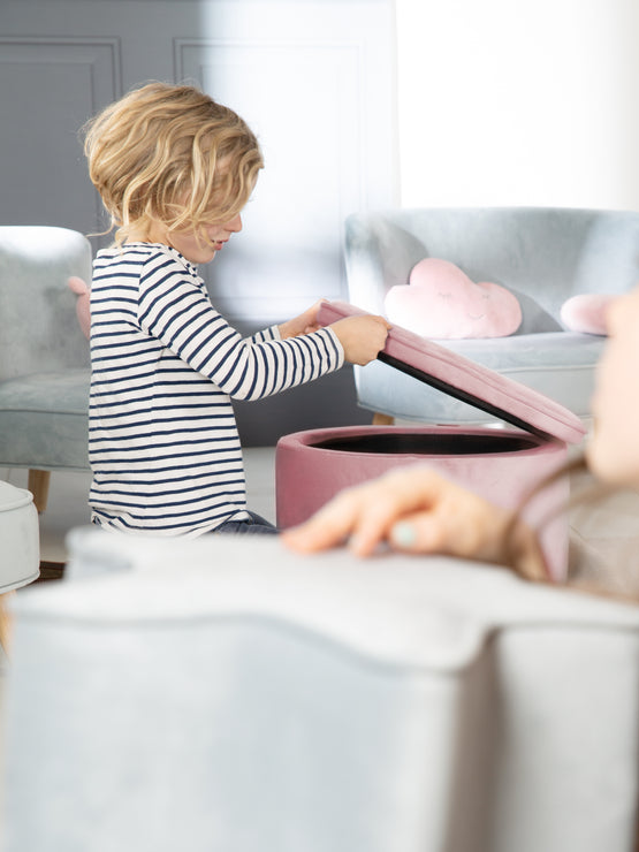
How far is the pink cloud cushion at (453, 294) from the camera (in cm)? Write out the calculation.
Endpoints: (398, 285), (510, 336)
True span ≈ 24.9 cm
Span in pixels = sqrt((510 - 398)^2 + (336 - 285)^2) = 123 px
Focal length ≈ 2010 px
Depth = focal length * true span / span in pixels = 2010 * 24.9 / 123 = 406.9 cm
